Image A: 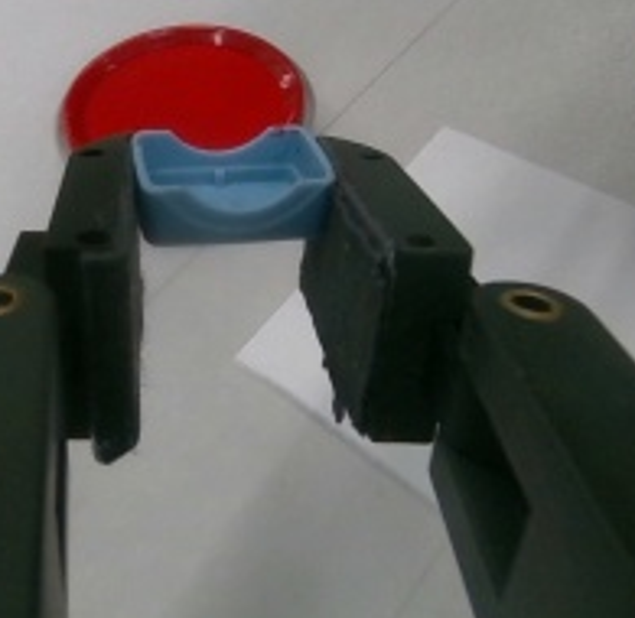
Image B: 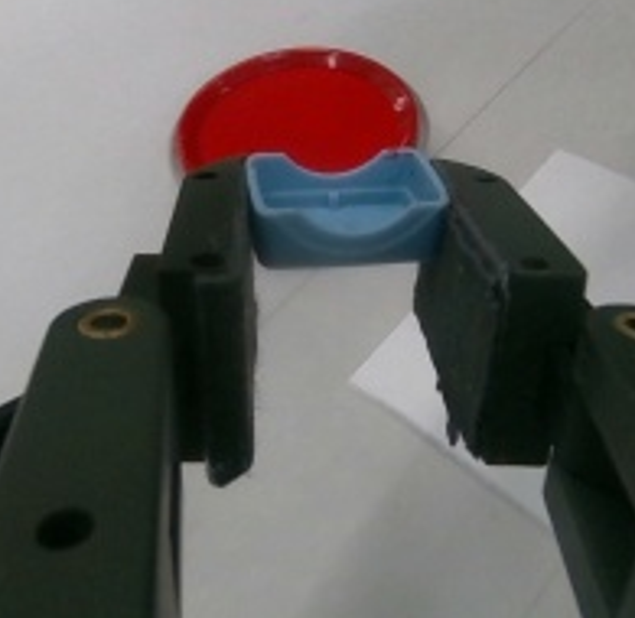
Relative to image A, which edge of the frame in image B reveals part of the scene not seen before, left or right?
left
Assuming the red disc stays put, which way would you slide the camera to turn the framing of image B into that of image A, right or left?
right
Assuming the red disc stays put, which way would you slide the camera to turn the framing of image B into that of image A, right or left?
right
